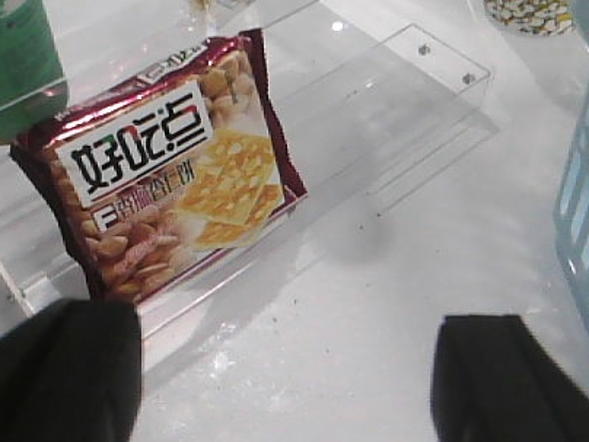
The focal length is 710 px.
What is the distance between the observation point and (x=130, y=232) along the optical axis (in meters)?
0.374

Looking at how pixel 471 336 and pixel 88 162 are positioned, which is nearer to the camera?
pixel 471 336

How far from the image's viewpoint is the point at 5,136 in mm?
358

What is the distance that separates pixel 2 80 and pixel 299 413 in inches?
8.79

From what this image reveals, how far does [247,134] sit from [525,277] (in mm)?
189

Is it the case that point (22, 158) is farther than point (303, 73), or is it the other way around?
point (303, 73)

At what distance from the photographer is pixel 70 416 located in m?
0.086

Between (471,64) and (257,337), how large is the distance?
0.956 feet

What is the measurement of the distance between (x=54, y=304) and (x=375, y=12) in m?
0.543

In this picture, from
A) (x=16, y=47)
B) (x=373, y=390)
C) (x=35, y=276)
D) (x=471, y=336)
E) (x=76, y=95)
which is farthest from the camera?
(x=35, y=276)

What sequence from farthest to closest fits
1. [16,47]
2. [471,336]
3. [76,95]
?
[76,95] → [16,47] → [471,336]

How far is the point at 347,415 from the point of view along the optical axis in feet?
1.250

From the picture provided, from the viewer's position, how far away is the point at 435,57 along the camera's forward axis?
1.863 feet

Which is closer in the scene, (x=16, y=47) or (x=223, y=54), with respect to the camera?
(x=16, y=47)

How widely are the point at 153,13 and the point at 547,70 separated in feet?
1.047

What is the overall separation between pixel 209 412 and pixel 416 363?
4.55 inches

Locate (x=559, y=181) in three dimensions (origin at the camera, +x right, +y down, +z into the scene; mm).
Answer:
(179, -27, 483)

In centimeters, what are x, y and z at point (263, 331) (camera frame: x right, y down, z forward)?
(-1.8, 6.3, 41.2)

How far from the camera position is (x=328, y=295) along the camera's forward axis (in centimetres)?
42.7

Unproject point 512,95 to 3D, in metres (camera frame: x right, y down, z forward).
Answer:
(0.165, -0.095, 0.539)

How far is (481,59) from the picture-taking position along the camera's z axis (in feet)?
1.859

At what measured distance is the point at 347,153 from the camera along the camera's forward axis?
502 millimetres

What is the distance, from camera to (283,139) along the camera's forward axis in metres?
0.428
